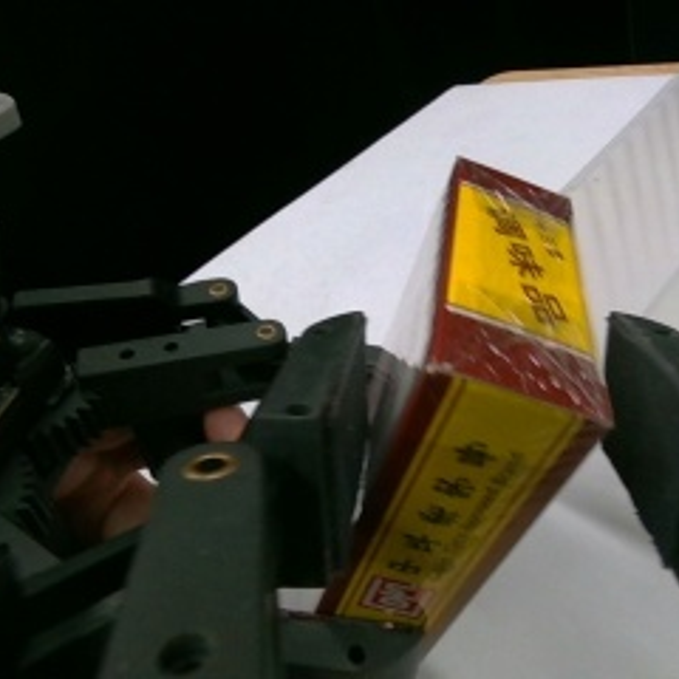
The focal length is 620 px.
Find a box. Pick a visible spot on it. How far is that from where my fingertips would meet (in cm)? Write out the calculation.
Where the fingertips would meet: at (480, 375), depth ≈ 11.2 cm
Box: at (493, 408), depth ≈ 7.2 cm
Forward = object depth − fingertip depth = 7.2 − 11.2 = -4.0 cm
Right of the fingertips ≈ -0.2 cm
Down from the fingertips ≈ 0.2 cm
Total distance = √(forward² + right² + down²) = √((-4.0)² + (-0.2)² + 0.2²) = 4.0 cm
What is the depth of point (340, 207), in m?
0.494
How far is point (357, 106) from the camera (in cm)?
136.4
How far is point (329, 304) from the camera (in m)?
0.387
